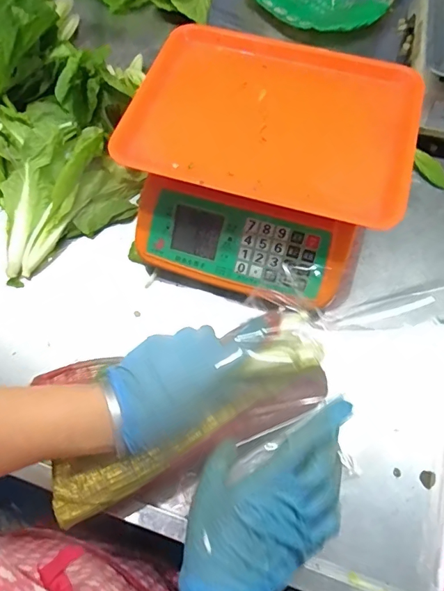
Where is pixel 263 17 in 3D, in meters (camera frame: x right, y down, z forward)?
(0.071, -0.476, 0.742)

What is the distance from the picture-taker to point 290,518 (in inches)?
12.07

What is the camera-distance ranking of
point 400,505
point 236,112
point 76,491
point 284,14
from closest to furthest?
point 76,491 < point 400,505 < point 236,112 < point 284,14

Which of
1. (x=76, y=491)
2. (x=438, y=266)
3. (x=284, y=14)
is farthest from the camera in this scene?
(x=284, y=14)

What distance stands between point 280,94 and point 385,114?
0.12 metres

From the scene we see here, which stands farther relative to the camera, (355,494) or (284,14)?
(284,14)

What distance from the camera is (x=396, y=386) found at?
471 millimetres

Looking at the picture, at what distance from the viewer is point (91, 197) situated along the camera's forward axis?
54.8cm

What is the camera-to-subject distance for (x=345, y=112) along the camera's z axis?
1.574 ft

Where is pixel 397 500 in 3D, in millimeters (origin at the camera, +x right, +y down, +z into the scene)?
(168, 197, 416)

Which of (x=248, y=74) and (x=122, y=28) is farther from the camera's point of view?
(x=122, y=28)

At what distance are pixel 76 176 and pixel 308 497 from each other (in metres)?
0.44

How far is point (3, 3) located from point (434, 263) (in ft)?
2.08

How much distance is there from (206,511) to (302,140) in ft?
1.22

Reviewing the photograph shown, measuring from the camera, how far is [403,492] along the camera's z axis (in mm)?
420

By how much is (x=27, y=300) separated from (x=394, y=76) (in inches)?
19.73

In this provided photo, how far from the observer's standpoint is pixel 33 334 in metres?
0.49

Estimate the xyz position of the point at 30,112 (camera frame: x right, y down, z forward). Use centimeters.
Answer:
(-26.5, -25.3, 59.9)

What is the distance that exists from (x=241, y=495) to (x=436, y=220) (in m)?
0.43

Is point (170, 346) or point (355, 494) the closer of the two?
point (170, 346)

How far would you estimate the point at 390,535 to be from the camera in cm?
40.5

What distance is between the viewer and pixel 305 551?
306mm

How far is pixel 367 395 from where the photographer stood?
468 millimetres
